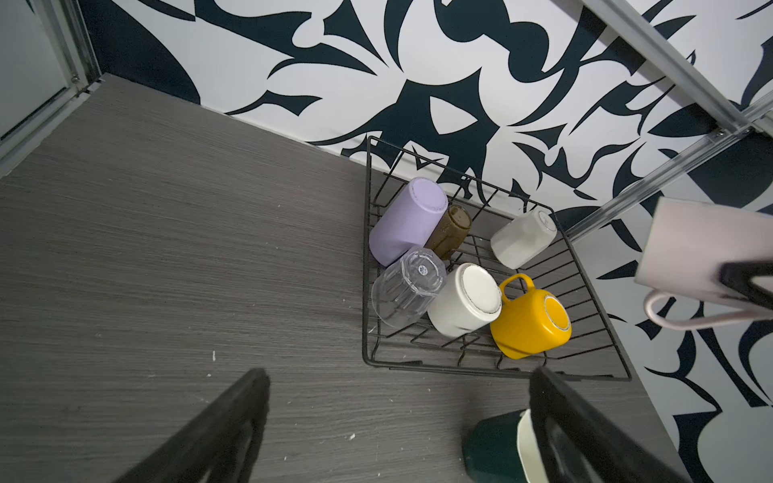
the yellow mug forward separation from the gripper tips along the approach axis (mm) ... 234
the lilac tumbler along-axis offset from the gripper tips (mm) ... 277
sideways move to the lilac tumbler (mm; count left as positive) ... -15
the yellow mug left-right relation to gripper ... right
